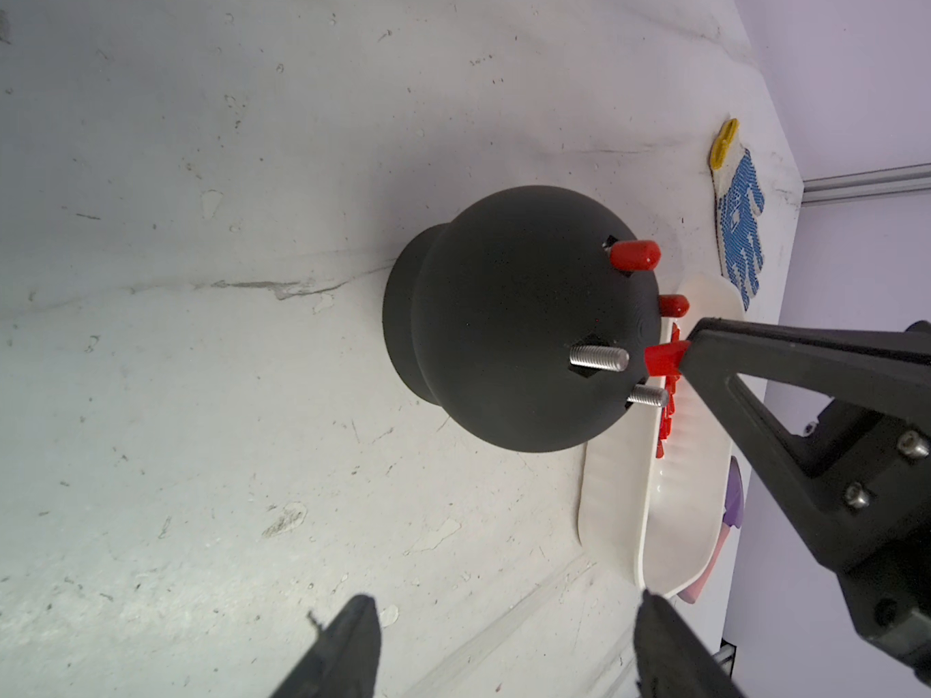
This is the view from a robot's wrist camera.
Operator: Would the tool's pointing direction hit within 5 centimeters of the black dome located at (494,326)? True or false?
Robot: True
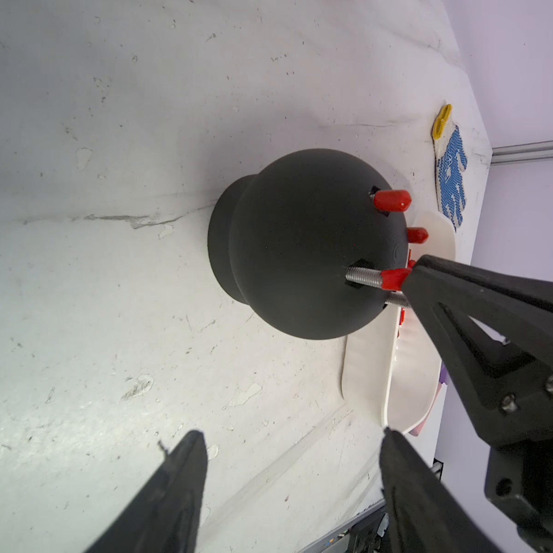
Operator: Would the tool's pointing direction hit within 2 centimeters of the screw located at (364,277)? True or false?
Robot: False
